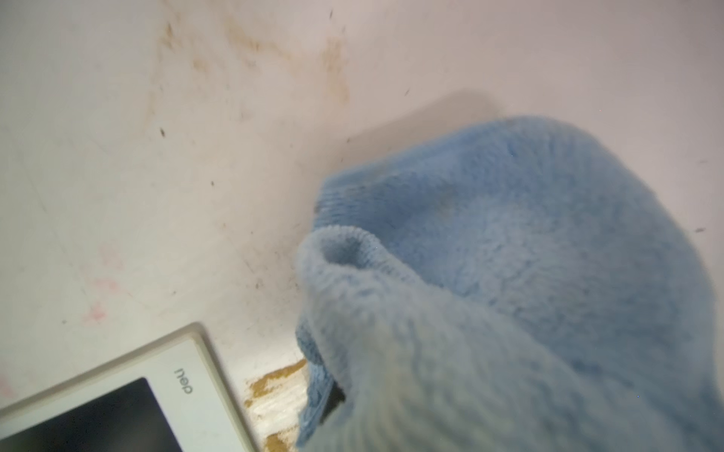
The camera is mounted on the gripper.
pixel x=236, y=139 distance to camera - 106mm
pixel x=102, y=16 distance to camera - 99mm
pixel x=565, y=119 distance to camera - 112mm
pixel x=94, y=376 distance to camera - 112mm
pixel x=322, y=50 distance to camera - 105mm
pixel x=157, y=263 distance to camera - 109mm
